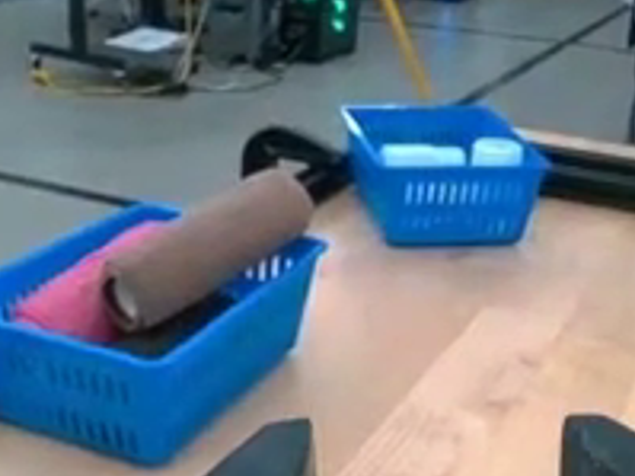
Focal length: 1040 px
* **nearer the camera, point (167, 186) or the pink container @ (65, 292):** the pink container @ (65, 292)
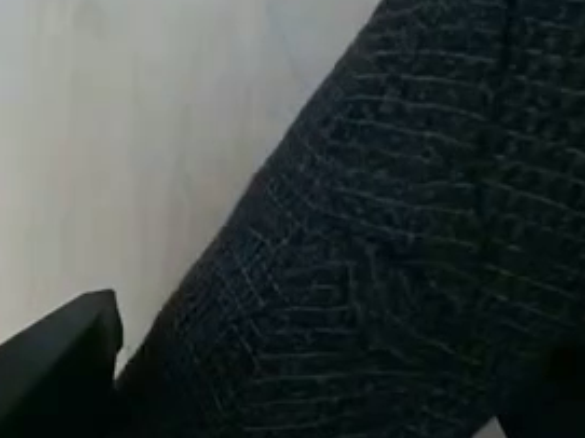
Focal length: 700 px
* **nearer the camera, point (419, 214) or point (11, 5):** point (419, 214)
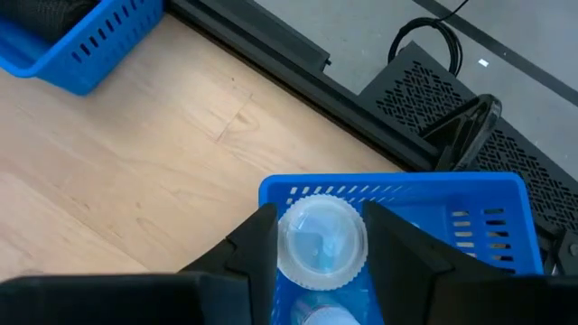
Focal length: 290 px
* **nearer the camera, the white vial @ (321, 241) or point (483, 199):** the white vial @ (321, 241)
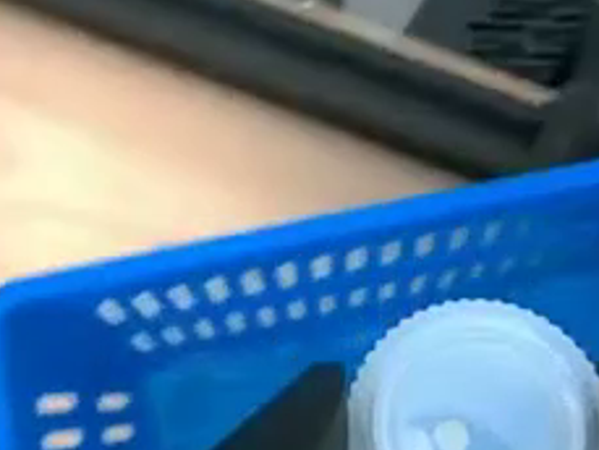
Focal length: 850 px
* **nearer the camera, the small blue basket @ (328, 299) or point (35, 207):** the small blue basket @ (328, 299)
